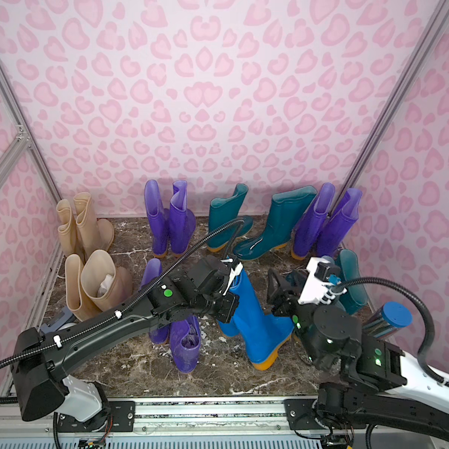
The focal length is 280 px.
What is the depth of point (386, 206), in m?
0.963
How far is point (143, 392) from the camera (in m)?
0.794
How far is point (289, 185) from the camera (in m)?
1.159
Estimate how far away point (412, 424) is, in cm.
53.8
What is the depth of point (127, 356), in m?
0.858
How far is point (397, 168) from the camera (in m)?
0.917
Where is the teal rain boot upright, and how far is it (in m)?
(289, 206), 0.912 m
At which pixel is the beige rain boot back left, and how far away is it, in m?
(63, 207), 0.901 m
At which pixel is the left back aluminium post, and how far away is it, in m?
(47, 196), 1.134 m
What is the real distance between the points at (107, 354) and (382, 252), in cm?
99.0
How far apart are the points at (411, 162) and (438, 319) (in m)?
0.464
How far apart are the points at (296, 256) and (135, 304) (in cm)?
78.8
